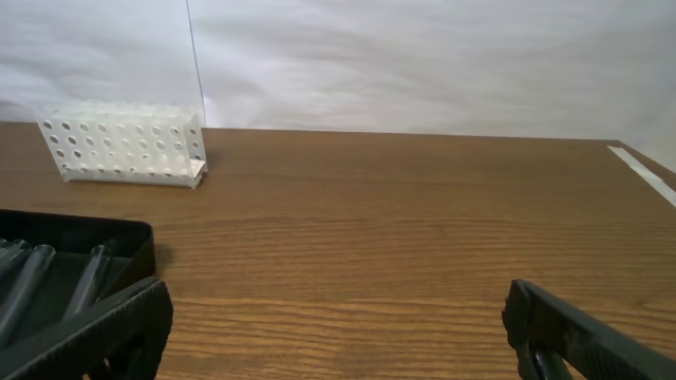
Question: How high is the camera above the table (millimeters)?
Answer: 250 millimetres

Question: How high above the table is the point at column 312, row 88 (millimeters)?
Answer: 77 millimetres

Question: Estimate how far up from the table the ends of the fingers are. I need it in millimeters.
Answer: 170 millimetres

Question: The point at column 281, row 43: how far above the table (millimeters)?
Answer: 148 millimetres

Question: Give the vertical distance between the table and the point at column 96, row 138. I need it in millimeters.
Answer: 62 millimetres

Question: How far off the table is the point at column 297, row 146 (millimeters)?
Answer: 0 millimetres

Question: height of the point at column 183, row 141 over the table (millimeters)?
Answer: 64 millimetres

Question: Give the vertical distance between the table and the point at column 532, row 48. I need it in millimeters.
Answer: 156 millimetres

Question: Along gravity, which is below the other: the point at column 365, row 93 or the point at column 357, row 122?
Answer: The point at column 357, row 122

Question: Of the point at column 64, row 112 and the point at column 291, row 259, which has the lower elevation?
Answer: The point at column 291, row 259

